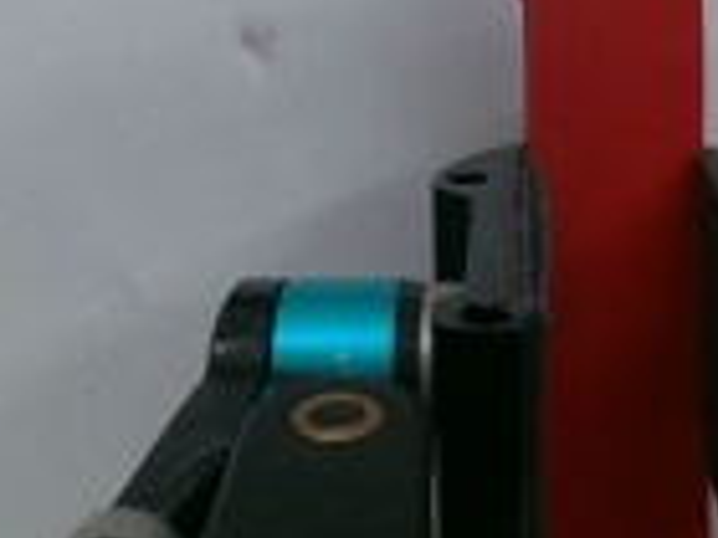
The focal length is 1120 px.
Which is nearer to us in this shot, pixel 710,110 or pixel 551,74?
A) pixel 710,110
B) pixel 551,74
Answer:
B
I need the actual distance from the red strap @ 612,243 to pixel 23,12, not the on-screen one.
A) 175 mm
B) 84 mm
Answer:
B
I need to know if pixel 64,228 is closer than 170 mm to the camera.
A) Yes
B) No
Answer:
A
distance from pixel 551,74 to pixel 684,233?
Answer:
17 mm
